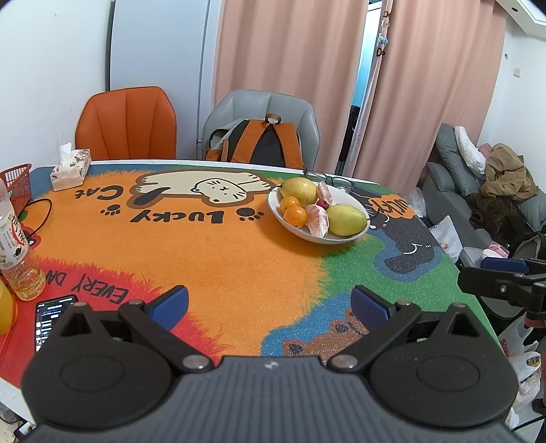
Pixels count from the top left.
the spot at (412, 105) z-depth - 156.8 centimeters.
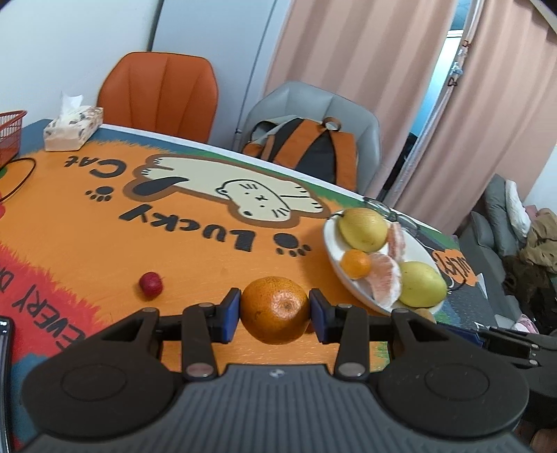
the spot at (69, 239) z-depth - 23.4 centimeters.
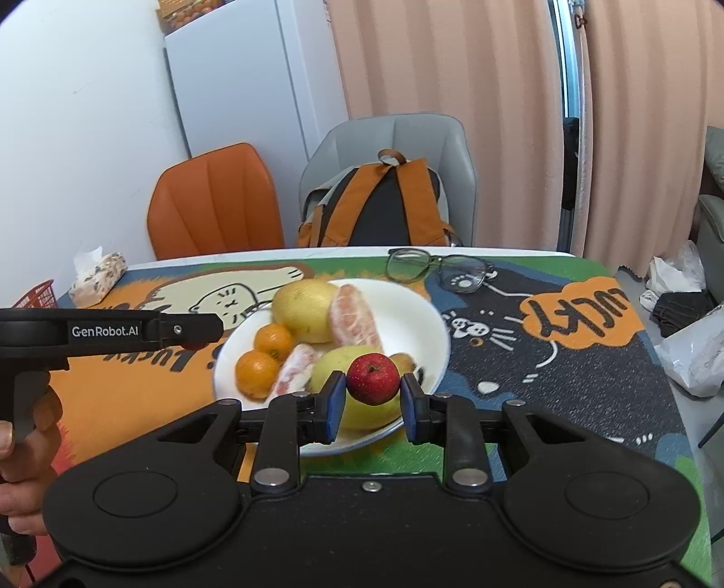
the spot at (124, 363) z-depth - 36.0 centimeters.
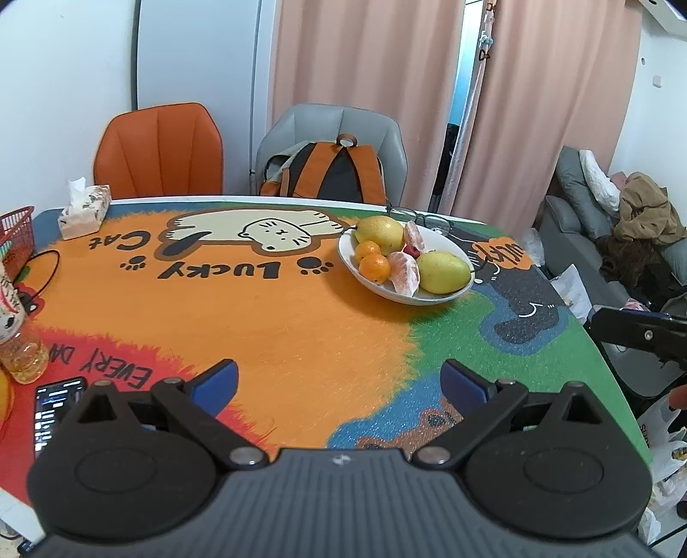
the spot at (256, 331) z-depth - 35.8 centimeters.
